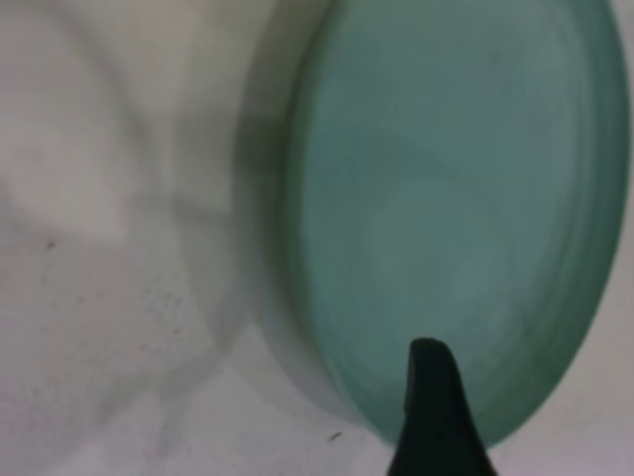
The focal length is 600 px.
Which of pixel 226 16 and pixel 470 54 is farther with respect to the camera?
pixel 470 54

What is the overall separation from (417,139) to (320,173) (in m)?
0.045

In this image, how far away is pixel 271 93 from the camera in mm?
182

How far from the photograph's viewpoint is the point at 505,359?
0.887 ft

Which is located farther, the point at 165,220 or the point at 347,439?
the point at 347,439

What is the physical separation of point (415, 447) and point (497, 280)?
0.614 ft

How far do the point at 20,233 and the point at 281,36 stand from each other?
0.091 metres

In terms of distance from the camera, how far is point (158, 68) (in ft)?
0.520

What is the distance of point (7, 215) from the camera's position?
14.2 centimetres

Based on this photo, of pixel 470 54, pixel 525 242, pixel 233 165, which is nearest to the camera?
pixel 233 165

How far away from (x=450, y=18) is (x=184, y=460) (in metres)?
0.171

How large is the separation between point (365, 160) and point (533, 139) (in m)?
0.098

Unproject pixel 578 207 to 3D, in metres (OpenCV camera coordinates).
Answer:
(0.119, -0.018, 0.286)

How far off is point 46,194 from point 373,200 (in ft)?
0.340

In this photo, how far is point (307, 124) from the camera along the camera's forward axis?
0.606ft

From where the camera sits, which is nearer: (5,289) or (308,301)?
(5,289)

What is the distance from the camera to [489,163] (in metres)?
0.245

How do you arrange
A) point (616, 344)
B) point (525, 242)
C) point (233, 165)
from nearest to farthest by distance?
point (233, 165) < point (525, 242) < point (616, 344)

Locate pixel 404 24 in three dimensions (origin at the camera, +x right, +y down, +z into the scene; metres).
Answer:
(0.027, -0.073, 0.201)

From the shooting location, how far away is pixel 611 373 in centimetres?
37.8

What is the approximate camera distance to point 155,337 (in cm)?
17.1

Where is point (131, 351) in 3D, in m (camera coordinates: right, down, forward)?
(-0.053, 0.029, 0.168)

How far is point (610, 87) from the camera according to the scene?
0.272 metres
